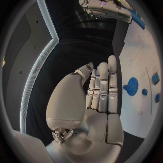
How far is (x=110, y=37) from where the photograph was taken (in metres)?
0.705

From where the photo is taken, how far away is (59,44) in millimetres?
1067

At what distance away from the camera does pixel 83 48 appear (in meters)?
0.825

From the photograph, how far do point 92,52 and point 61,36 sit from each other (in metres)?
1.122

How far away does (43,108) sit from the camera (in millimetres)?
587

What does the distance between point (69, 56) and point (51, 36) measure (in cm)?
89.9

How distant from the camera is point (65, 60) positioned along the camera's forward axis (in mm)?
808

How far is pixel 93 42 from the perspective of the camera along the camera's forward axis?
846 mm

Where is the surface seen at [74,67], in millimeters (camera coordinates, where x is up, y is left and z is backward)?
(186, 125, -724)

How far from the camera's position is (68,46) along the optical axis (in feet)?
3.118

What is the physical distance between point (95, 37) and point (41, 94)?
5.004 ft

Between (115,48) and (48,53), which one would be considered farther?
(48,53)

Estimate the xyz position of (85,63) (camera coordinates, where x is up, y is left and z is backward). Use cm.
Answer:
(23.2, -5.0, -71.2)

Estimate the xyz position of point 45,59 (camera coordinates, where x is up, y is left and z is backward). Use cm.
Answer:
(47.9, 97.9, -95.6)

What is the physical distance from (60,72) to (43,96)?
50.4 cm

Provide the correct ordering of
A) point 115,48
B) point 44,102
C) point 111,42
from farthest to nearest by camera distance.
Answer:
point 111,42 → point 44,102 → point 115,48

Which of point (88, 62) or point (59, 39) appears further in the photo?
point (59, 39)

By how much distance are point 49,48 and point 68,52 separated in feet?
2.202

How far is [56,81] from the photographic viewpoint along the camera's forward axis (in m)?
0.703

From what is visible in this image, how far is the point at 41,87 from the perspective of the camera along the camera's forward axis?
0.719 metres

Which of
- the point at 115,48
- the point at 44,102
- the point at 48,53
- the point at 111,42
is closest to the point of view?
the point at 115,48

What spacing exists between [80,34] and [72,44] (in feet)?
1.008
